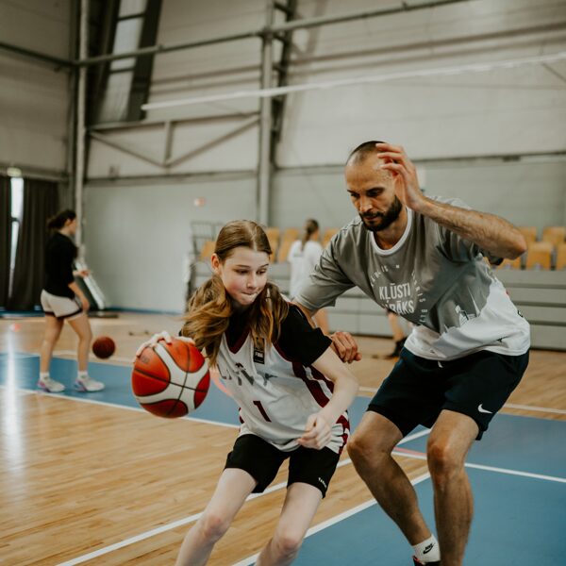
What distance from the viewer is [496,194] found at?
1320 cm

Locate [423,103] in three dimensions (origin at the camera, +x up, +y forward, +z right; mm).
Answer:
(3504, 13945, 2732)

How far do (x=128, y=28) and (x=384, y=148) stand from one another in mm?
16777

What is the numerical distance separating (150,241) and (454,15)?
8863 mm

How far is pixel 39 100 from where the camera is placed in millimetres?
17547

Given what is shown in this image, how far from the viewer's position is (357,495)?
156 inches

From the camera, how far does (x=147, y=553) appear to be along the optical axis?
3.14 m

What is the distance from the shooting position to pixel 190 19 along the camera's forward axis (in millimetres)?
16984

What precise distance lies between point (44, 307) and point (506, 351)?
16.6ft

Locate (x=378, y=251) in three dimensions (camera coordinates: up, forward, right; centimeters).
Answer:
(12, 280, 37)

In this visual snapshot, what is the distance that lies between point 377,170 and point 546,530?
2.04 metres

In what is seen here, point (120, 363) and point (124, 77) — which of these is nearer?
point (120, 363)

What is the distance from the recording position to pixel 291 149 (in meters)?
15.7

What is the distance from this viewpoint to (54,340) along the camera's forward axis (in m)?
6.90

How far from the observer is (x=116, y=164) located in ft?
60.0

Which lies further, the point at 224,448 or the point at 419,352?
the point at 224,448

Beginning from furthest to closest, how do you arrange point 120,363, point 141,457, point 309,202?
1. point 309,202
2. point 120,363
3. point 141,457

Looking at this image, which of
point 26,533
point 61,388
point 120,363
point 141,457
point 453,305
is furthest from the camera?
point 120,363

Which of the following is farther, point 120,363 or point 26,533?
point 120,363

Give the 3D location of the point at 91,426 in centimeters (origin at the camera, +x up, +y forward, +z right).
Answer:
(-111, 552, -148)

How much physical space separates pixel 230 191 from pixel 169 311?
339 centimetres

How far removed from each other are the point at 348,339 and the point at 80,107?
55.5ft

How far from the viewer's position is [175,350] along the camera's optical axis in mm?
2654
